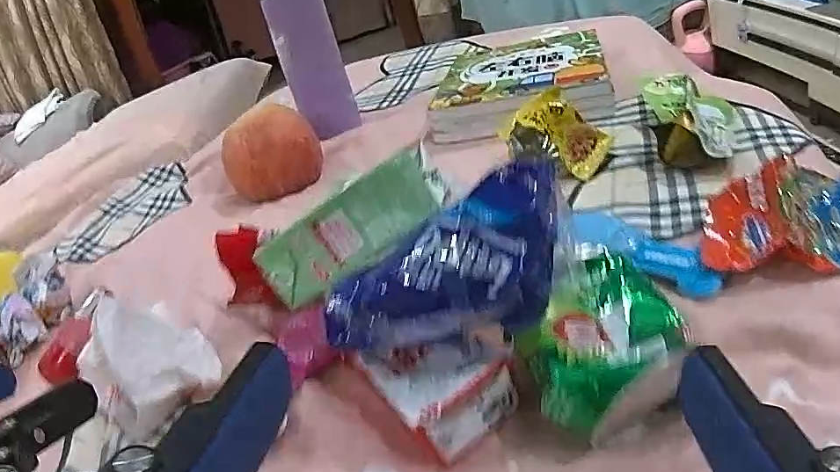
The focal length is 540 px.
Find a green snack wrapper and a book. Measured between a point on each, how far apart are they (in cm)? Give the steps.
Green snack wrapper: pixel (609, 328), depth ≈ 20.9 cm
Book: pixel (482, 90), depth ≈ 48.2 cm
Offset in the image plane ≈ 15.9 cm
Depth offset = 48.2 - 20.9 = 27.3 cm
Straight-line distance = sqrt(offset in the image plane^2 + depth offset^2) = sqrt(15.9^2 + 27.3^2) = 31.6 cm
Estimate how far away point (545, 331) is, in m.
0.194
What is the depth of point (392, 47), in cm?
327.0
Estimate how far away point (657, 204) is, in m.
0.319
